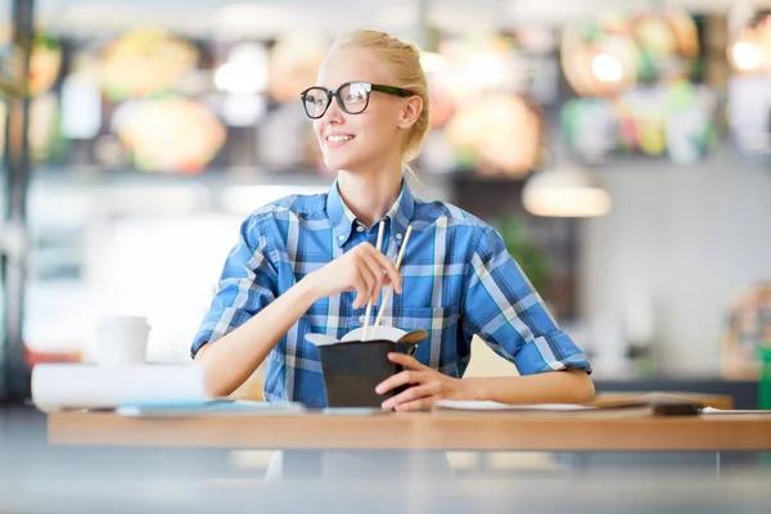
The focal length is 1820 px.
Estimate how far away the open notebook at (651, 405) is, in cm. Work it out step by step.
Edge pixels: (437, 407), (704, 407)
Real size ~ 32.1 cm
Apparent size = 704 - 437 = 267 px
Distance from the camera = focal length * real size / apparent size = 1820 * 32.1 / 267 = 218.8 cm
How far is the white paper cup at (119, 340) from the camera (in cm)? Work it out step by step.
Edge pixels: (96, 340), (147, 340)
Real size ~ 6.5 cm
Apparent size = 147 - 96 = 51 px
Distance from the camera = focal length * real size / apparent size = 1820 * 6.5 / 51 = 232.0 cm
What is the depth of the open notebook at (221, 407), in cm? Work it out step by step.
Edge pixels: (116, 409), (303, 405)
Real size ~ 21.4 cm
Apparent size = sqrt((303 - 116)**2 + (409 - 405)**2) = 187 px
Distance from the camera = focal length * real size / apparent size = 1820 * 21.4 / 187 = 208.3 cm
